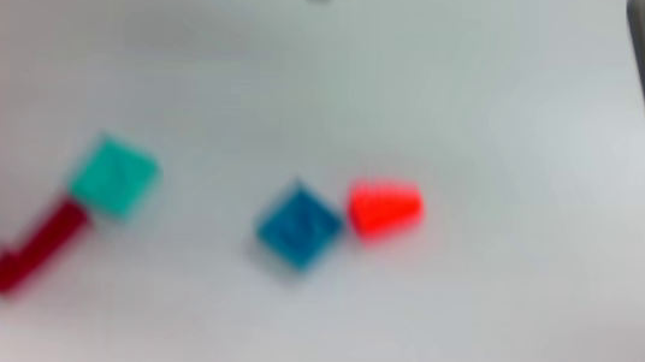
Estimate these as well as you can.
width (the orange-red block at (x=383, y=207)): 0.034 m
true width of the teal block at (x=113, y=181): 0.030 m
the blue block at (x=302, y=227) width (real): 0.028 m
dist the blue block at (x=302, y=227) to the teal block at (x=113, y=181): 0.088 m
